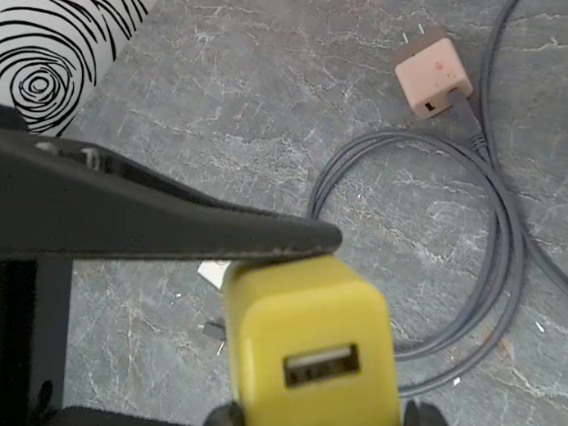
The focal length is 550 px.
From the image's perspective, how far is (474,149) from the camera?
34.1 cm

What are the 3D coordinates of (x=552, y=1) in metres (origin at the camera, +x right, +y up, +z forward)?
(0.179, 0.131, 0.337)

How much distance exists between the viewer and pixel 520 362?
11.70 inches

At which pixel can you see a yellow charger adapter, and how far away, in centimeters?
(312, 355), 9.2 centimeters

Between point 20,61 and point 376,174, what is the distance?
1.470 feet

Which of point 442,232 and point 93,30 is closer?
point 442,232

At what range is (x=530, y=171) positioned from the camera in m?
0.318

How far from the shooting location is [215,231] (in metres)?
0.108

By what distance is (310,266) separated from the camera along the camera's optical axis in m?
0.106

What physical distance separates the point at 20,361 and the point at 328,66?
1.096 feet

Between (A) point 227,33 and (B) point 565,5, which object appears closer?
(B) point 565,5

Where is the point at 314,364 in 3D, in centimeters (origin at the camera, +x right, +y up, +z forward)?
(0.5, -2.2, 9.2)

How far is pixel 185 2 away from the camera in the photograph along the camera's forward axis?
22.31 inches

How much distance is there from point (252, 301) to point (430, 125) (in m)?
0.298

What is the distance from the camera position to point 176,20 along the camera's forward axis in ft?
1.851

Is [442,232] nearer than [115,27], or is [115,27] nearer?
[442,232]

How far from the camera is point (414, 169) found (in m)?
0.363

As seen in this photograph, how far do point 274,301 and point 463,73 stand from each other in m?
0.286
